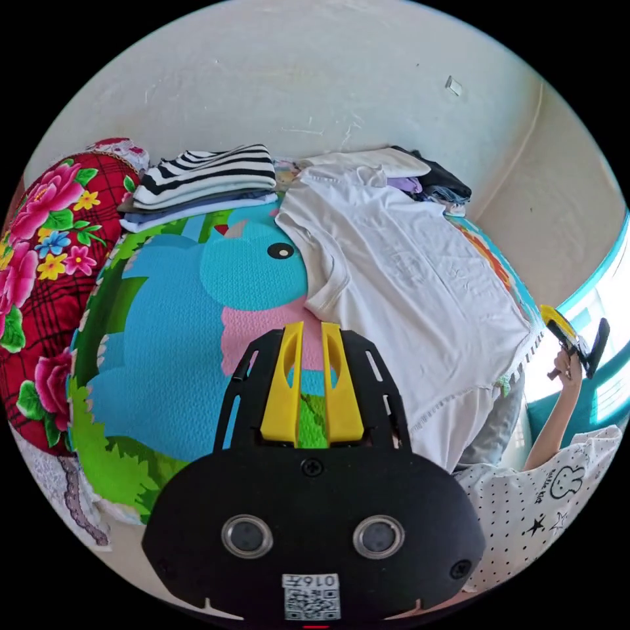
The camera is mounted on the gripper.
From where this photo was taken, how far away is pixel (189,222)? 33.0 centimetres
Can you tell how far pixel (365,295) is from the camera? 29.1 centimetres
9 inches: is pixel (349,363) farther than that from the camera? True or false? false
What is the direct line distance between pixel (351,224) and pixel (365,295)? 20.5 centimetres
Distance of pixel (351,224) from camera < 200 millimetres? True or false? false
